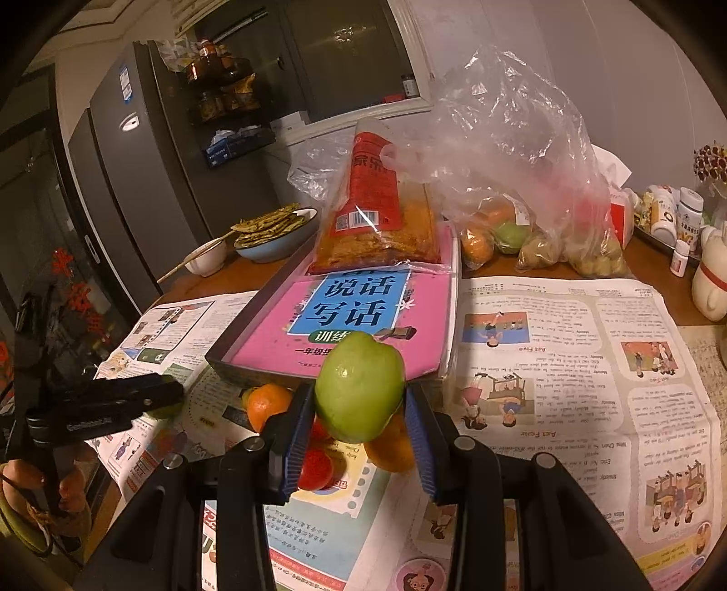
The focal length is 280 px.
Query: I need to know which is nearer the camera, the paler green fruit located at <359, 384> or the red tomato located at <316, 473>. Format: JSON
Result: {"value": "paler green fruit"}
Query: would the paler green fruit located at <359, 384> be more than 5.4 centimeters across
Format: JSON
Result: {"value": false}
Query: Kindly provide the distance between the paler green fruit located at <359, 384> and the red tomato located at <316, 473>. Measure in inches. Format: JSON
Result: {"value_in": 3.4}
